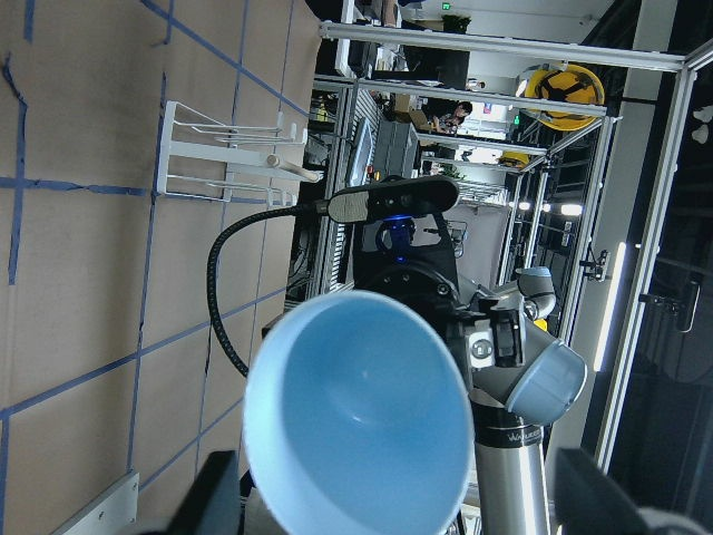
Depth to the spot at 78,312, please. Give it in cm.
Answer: 62.4 cm.
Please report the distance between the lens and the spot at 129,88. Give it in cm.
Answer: 64.7 cm.
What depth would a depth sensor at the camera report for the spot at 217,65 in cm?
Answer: 86.0 cm.
